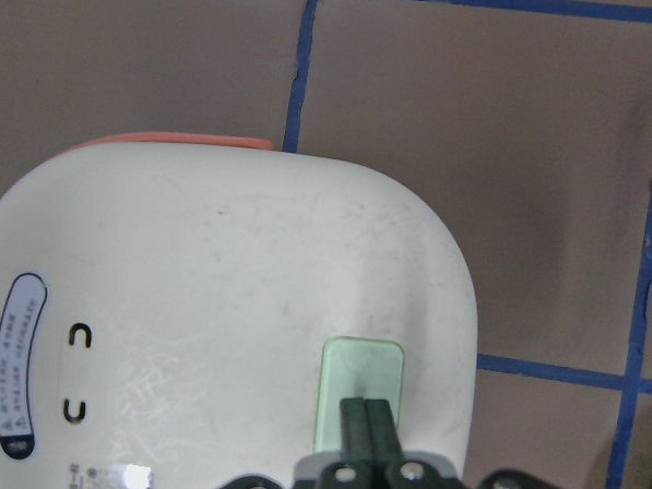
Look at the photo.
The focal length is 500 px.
Prompt: Between the surface at <371, 143> and the pale green rectangular button at <363, 367>, which is at greater depth?
A: the surface at <371, 143> B: the pale green rectangular button at <363, 367>
Response: A

Prompt: Depth of the surface at <152, 35> from the viewer?
A: 69.9 cm B: 35.8 cm
Response: B

Prompt: Work out how far the surface at <180, 206> is from the camera's viewpoint.
A: 87.3 cm B: 50.2 cm C: 16.6 cm D: 28.9 cm
Response: C

